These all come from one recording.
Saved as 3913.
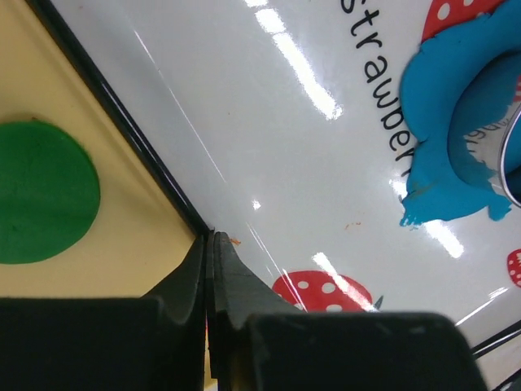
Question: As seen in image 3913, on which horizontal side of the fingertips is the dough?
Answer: left

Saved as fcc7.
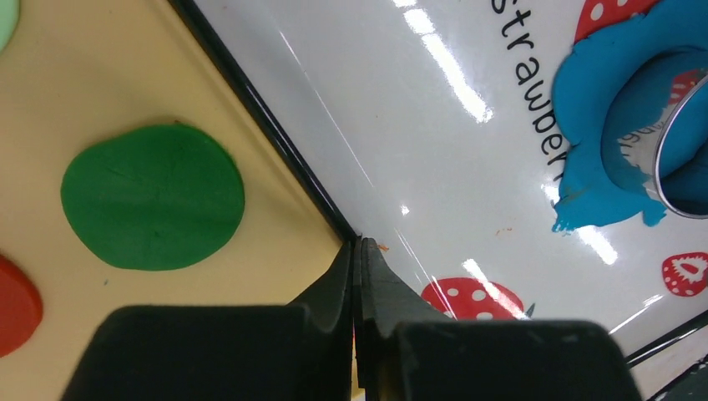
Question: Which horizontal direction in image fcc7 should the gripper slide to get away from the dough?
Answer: right

